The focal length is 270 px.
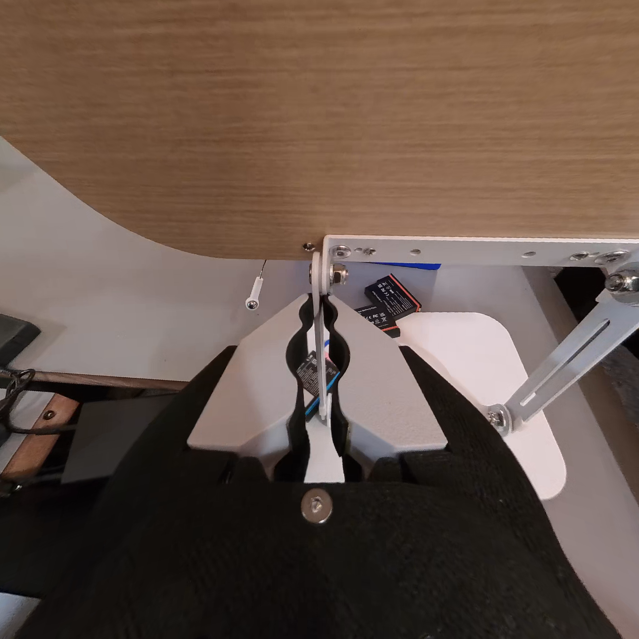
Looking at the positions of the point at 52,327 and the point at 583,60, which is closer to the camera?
the point at 583,60

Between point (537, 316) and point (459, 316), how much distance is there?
0.084 metres

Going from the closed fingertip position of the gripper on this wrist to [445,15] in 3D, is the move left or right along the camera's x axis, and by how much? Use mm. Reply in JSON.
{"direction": "right", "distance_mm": 25}

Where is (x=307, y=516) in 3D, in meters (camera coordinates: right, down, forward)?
(-0.002, 0.037, 0.050)

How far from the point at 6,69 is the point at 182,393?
0.304 feet

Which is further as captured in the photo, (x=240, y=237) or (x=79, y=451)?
(x=79, y=451)

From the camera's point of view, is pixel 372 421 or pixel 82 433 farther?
pixel 82 433

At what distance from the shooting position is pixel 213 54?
6.1 centimetres

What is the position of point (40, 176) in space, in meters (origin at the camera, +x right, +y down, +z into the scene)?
(-0.550, -0.282, 0.528)

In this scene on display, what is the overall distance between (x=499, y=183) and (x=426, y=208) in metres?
0.023

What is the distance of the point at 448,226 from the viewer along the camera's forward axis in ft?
0.354

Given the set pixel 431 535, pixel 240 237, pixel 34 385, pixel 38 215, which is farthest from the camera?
pixel 38 215

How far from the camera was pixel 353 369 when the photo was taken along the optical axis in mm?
86

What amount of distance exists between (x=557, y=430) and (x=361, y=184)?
26.5 cm

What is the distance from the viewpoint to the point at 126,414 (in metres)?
0.256

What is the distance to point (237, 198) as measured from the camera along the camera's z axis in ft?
0.336

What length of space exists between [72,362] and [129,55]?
33.0 centimetres

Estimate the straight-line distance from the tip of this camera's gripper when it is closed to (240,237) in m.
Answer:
0.052

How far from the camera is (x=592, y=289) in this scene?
286 millimetres

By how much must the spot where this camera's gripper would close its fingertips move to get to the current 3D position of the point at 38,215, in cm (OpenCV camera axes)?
(-47.2, -16.1, 29.7)

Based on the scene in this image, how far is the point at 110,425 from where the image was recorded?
24.9 centimetres

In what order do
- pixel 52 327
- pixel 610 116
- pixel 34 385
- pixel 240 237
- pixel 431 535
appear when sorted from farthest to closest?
pixel 52 327, pixel 34 385, pixel 240 237, pixel 610 116, pixel 431 535

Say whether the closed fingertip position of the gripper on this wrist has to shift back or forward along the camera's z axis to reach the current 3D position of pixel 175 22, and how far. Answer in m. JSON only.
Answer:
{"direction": "back", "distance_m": 0.097}

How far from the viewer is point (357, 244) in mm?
120

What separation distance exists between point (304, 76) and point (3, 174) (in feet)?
2.709

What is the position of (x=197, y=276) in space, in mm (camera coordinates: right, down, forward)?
(-160, -56, 352)

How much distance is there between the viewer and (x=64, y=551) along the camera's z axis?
0.623ft
